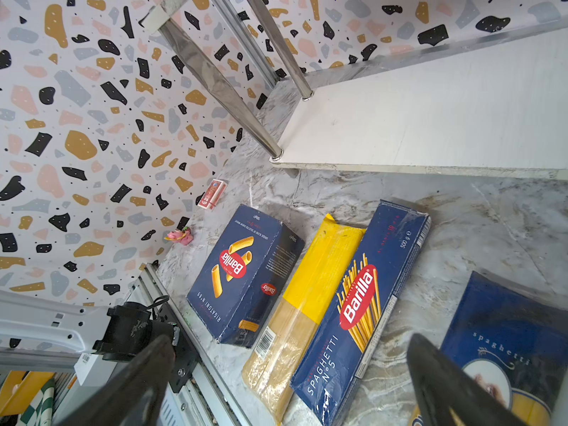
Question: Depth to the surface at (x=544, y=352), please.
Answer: 0.203 m

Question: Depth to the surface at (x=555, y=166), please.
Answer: 0.224 m

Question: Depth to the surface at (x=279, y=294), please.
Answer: 0.418 m

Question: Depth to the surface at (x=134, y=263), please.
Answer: 0.729 m

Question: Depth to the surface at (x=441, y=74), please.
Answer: 0.354 m

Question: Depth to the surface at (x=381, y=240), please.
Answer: 0.315 m

